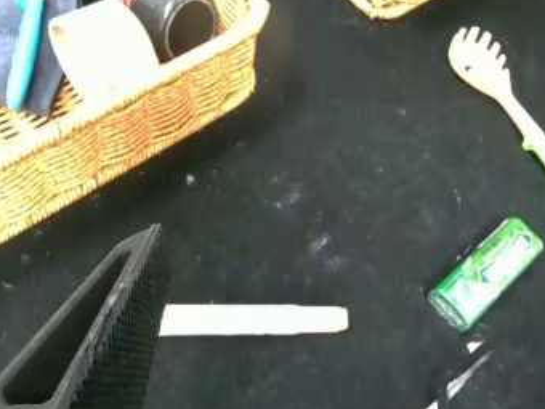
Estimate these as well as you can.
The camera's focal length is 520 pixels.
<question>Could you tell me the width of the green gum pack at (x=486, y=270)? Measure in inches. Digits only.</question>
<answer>1.2</answer>
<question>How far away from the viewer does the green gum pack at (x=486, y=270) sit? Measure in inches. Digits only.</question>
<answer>12.5</answer>
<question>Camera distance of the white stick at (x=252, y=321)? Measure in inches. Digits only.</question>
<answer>11.3</answer>
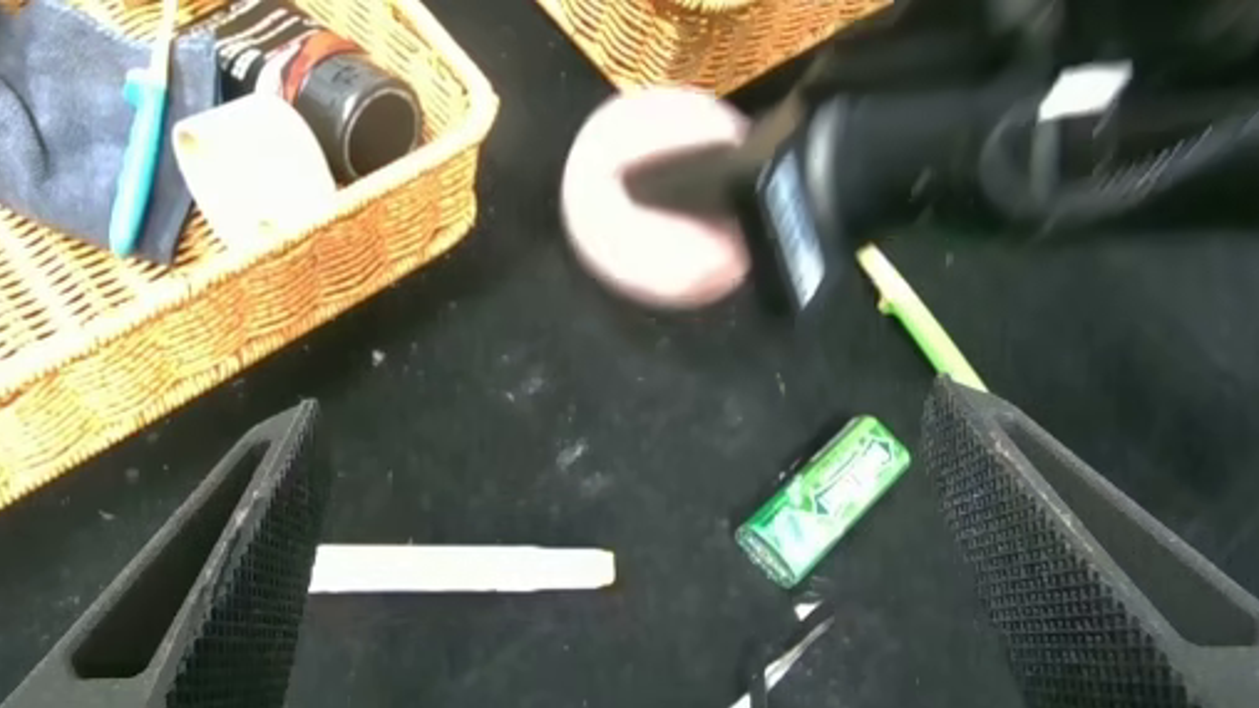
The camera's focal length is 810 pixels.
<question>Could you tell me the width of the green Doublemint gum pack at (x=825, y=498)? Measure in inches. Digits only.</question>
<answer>1.2</answer>
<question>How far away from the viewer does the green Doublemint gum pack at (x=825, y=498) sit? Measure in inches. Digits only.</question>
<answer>12.9</answer>
